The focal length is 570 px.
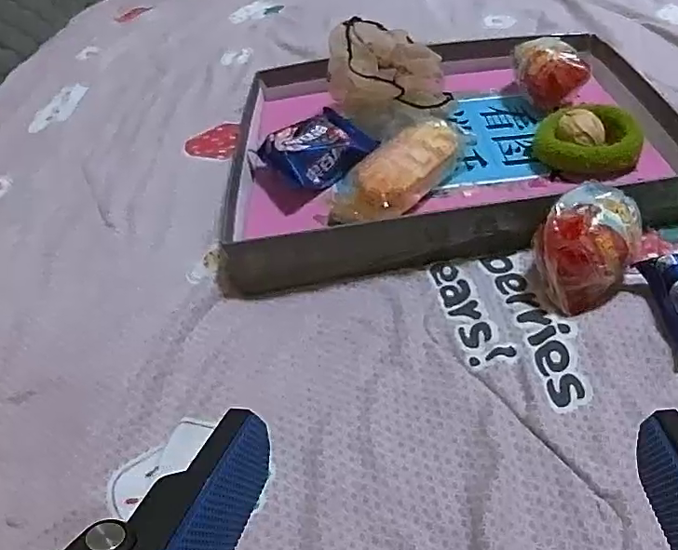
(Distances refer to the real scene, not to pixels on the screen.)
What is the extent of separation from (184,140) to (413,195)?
8.79 inches

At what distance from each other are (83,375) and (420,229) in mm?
201

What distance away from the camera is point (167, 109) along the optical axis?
1.670 feet

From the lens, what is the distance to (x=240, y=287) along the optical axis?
33.1 cm

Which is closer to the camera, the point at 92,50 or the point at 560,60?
the point at 560,60

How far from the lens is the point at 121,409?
267 millimetres

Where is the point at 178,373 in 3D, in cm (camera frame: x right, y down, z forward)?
(-8.3, 4.9, 28.3)

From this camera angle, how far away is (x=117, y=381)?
28.2cm

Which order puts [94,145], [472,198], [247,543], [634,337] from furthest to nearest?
[94,145], [472,198], [634,337], [247,543]

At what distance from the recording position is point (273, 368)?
0.920ft

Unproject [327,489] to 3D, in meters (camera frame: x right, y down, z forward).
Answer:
(-0.007, 0.087, 0.223)

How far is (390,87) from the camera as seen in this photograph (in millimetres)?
397

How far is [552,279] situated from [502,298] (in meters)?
0.03

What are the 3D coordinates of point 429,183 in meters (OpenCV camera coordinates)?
(0.055, -0.056, 0.350)

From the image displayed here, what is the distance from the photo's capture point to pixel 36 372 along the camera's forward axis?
0.29 meters

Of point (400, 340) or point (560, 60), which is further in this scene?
point (560, 60)

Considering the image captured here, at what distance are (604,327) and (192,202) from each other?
281 mm

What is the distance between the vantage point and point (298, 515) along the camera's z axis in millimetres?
216

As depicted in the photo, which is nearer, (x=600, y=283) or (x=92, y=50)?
(x=600, y=283)

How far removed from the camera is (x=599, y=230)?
0.25 meters

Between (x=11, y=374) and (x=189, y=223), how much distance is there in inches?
6.09

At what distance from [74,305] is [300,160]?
0.568 ft

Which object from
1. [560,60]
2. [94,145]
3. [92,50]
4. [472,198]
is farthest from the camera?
[92,50]
